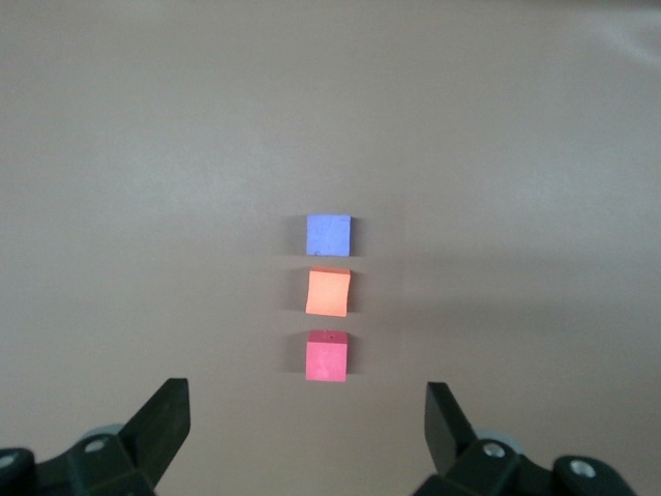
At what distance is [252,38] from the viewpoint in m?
0.61

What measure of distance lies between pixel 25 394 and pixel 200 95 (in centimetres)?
57.3

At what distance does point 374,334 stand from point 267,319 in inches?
6.93

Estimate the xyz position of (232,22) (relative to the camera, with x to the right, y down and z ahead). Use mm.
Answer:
(-150, -345, 613)

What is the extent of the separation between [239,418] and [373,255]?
35.2 centimetres

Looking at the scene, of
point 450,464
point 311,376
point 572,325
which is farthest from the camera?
point 572,325

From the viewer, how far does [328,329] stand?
2.128ft

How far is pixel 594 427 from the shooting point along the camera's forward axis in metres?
0.65

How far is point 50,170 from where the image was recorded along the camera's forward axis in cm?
63.7

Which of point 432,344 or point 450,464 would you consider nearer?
point 450,464

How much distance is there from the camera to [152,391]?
0.66m

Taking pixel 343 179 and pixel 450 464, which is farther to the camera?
pixel 343 179

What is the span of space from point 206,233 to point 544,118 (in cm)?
55.8

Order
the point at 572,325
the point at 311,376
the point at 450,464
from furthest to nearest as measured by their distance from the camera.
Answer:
the point at 572,325 → the point at 311,376 → the point at 450,464

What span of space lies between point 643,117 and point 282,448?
0.78m

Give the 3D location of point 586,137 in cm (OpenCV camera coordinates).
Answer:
(39.6, -17.1, 61.5)

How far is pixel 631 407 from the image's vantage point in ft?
2.12

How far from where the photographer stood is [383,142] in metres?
0.62

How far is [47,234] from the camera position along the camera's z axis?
25.40 inches

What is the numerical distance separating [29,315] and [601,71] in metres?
0.99

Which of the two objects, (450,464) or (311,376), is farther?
(311,376)

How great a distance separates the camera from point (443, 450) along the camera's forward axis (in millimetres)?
126

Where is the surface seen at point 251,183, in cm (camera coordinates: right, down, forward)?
(-12.3, -10.1, 63.2)
